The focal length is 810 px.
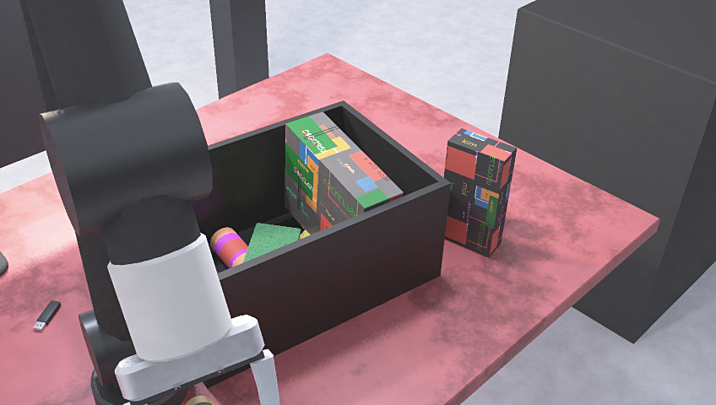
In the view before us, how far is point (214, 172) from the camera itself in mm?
1171

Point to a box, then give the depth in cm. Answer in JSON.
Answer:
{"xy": [478, 190], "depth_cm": 117.3}

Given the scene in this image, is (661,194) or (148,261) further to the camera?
(661,194)

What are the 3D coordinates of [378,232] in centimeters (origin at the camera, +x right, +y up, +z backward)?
(2.7, -3.9, -105.7)

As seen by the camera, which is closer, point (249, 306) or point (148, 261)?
point (148, 261)

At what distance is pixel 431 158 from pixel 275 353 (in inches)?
20.61

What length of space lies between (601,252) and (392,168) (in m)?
0.354

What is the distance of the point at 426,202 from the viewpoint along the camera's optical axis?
1083 millimetres

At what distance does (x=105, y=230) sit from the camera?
22.34 inches

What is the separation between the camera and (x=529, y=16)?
1906 mm

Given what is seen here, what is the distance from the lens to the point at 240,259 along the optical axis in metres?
1.151

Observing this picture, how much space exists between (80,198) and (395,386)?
23.60 inches

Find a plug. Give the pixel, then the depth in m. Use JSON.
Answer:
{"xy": [47, 315], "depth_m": 1.105}

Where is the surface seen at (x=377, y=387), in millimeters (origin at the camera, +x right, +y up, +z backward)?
(25, -236, -1028)

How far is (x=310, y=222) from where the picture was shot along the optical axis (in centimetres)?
120.1

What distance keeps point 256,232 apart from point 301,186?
0.339 ft

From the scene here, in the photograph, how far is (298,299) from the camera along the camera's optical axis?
3.391ft

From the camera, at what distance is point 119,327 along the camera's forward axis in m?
0.896

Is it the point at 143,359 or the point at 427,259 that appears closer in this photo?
the point at 143,359
